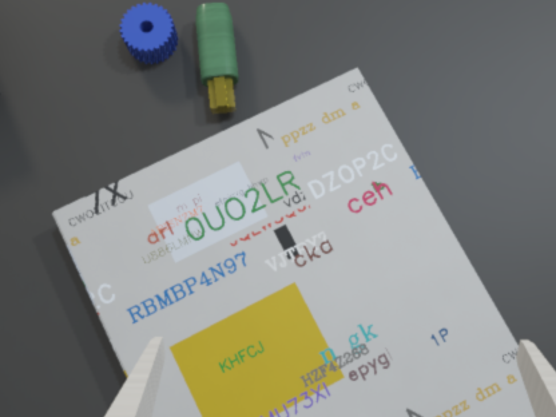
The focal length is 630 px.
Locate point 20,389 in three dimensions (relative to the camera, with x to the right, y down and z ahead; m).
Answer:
(-0.114, 0.080, 0.287)

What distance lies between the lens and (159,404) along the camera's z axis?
26.7 centimetres

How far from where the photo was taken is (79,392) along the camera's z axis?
28.6 cm

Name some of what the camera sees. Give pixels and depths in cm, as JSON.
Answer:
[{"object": "gear", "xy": [149, 34], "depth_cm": 31.1}, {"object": "plug", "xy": [217, 55], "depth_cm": 30.8}, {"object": "book", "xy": [302, 297], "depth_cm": 27.7}]

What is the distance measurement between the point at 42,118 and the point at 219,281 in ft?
0.403

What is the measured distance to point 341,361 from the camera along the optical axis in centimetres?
27.0

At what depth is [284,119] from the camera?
296 millimetres

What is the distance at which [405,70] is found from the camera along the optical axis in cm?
32.0

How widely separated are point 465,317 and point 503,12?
0.535ft

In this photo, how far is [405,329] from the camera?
0.273m

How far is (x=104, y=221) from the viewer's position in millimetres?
286

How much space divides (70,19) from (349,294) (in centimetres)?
19.8

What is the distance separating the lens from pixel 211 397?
0.268 m

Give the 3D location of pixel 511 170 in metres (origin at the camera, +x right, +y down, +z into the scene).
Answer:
(0.115, -0.019, 0.307)

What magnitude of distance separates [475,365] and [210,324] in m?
0.116
